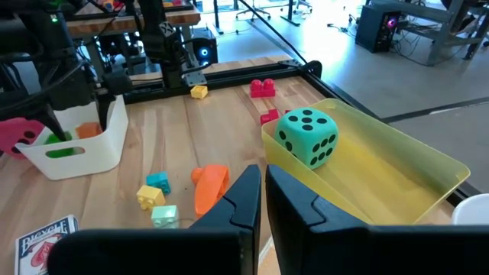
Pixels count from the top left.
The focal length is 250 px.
If you compare the yellow tray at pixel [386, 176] and the teal die at pixel [306, 132], the one nearest the gripper jaws is the teal die.
